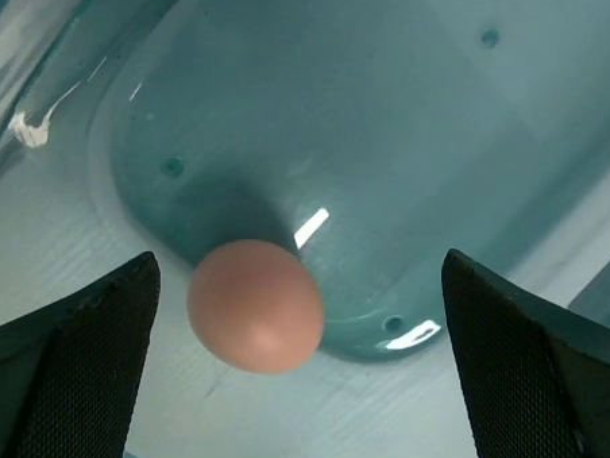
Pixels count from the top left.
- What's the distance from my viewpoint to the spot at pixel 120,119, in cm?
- That's 18.4 centimetres.
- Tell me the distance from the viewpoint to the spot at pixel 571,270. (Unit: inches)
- 10.3 inches, roughly.
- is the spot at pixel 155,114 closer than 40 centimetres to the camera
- yes
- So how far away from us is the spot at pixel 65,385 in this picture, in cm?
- That's 9.3 centimetres.
